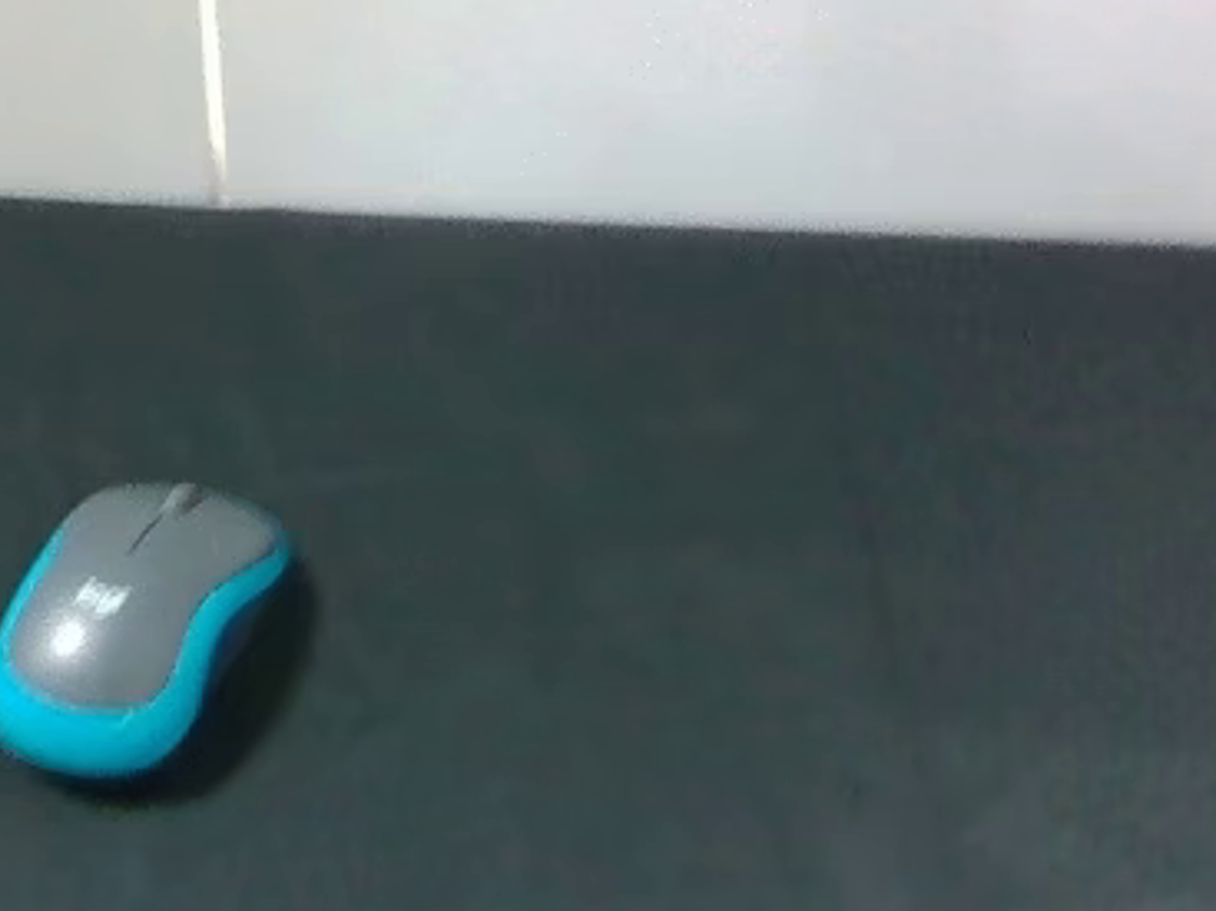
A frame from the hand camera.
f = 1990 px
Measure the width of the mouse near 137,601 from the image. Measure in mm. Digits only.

54

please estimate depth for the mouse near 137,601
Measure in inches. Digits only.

19.3

